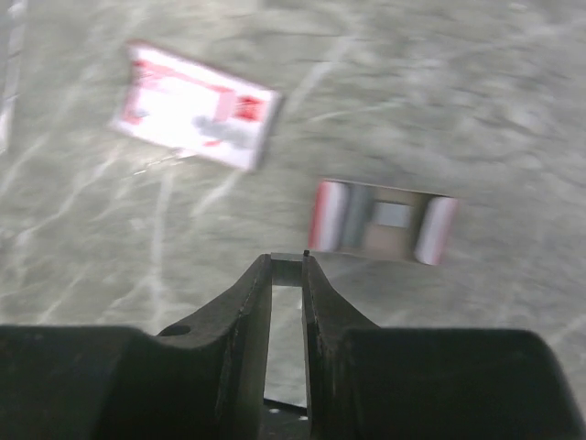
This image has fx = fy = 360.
In this picture, how far from the camera is the spot at (x=278, y=169)? No need to be exact.
7 inches
How far would I have to move to get from the spot at (x=247, y=226) to the spot at (x=210, y=61) in a straight line? No need to be exact.
3 inches
Say the depth of the spot at (x=374, y=108). No need to be exact.
7 inches
Is the spot at (x=111, y=93) less than 10 inches from the camera? Yes or no?
Yes
Tell me the distance between the camera and the spot at (x=24, y=239). No need to be exact.
7 inches
Estimate how far from the lens the spot at (x=120, y=227) is. No need to be exact.
7 inches
